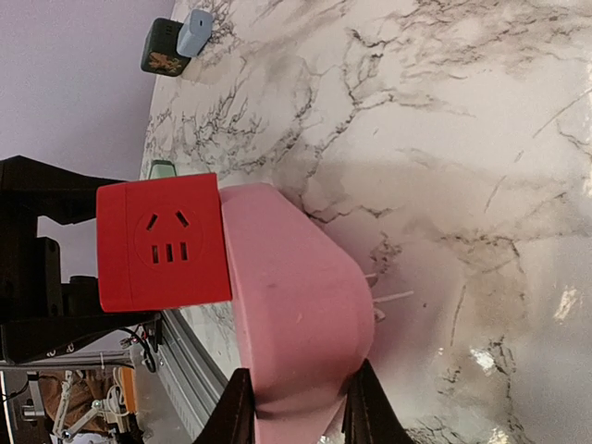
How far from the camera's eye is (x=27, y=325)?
0.345ft

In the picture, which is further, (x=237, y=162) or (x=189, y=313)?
(x=189, y=313)

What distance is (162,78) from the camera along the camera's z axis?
0.495 meters

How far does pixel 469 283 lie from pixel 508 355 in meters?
0.029

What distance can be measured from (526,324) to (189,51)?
1.263 ft

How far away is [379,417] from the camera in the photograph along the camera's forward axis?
6.3cm

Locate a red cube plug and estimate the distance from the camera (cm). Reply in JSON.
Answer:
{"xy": [162, 242], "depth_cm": 12.8}

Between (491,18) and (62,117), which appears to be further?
(62,117)

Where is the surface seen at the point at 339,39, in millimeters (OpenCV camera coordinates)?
(27, -95, 149)

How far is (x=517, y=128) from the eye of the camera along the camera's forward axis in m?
0.082

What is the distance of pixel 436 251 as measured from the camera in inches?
4.20

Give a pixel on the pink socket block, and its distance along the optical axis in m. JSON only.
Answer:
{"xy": [291, 305], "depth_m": 0.069}

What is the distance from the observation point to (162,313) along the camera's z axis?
400 mm

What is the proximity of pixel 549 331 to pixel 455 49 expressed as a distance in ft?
0.340

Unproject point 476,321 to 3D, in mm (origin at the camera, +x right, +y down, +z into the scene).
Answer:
(64, 34, 91)

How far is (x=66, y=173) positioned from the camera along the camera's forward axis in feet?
0.441

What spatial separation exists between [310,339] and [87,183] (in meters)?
0.136

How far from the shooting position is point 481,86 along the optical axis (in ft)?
0.299

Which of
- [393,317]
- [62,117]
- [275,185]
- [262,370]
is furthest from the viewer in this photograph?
[62,117]
